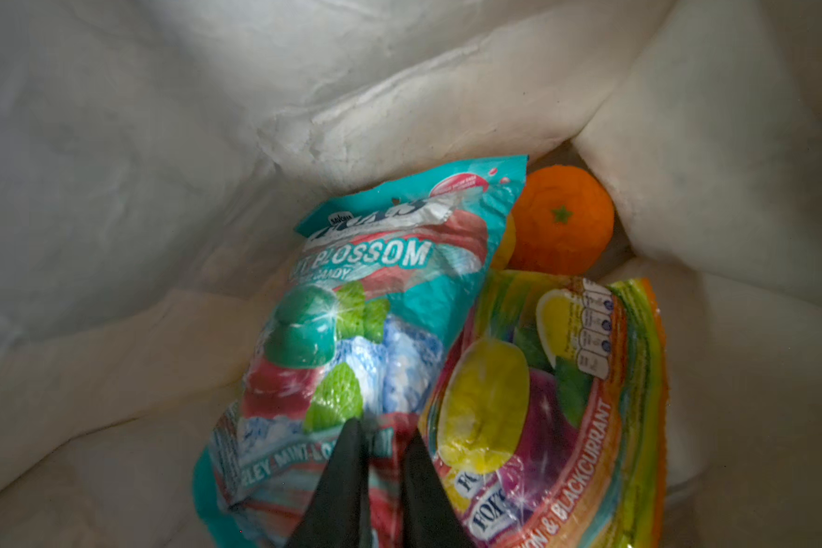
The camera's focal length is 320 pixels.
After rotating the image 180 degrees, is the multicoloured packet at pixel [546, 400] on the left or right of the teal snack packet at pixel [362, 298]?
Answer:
left
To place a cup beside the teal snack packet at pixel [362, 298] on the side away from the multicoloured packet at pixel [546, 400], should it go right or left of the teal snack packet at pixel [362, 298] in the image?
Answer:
left
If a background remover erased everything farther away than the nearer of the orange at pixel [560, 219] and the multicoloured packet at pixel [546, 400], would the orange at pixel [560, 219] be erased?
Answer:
yes
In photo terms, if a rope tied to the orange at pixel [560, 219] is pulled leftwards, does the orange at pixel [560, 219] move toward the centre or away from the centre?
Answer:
toward the centre
